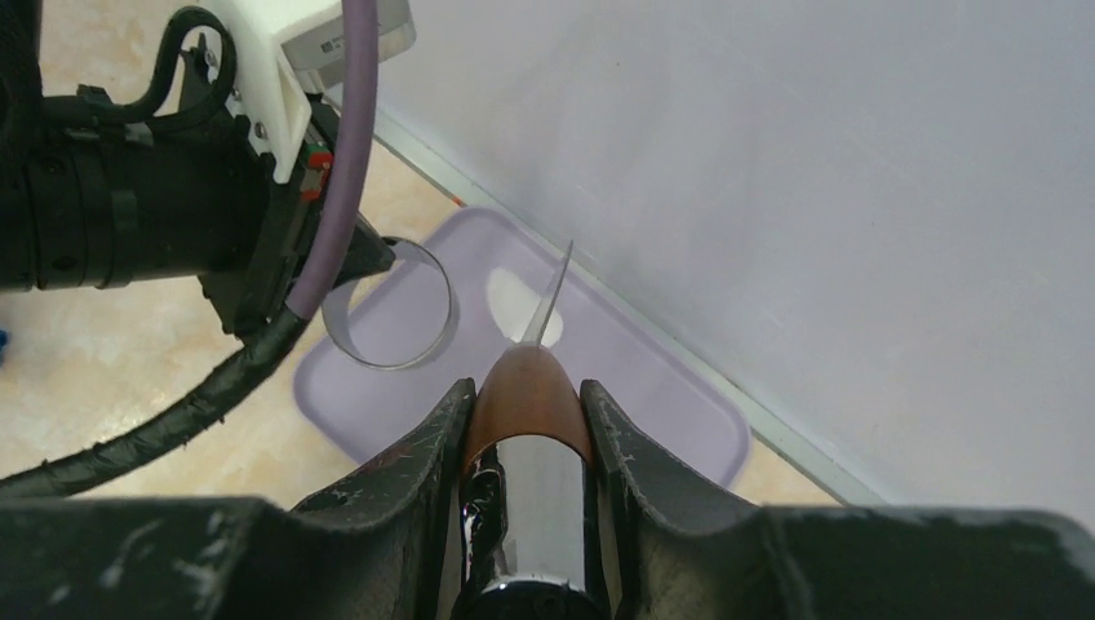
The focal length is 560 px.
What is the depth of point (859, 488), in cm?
46.6
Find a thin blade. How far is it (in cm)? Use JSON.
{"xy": [561, 274], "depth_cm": 45.9}
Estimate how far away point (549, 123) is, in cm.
38.7
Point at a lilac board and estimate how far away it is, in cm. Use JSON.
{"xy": [363, 403], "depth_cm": 40.5}
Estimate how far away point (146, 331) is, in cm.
39.5
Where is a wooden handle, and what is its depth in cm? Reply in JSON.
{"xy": [526, 403], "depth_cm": 11.7}
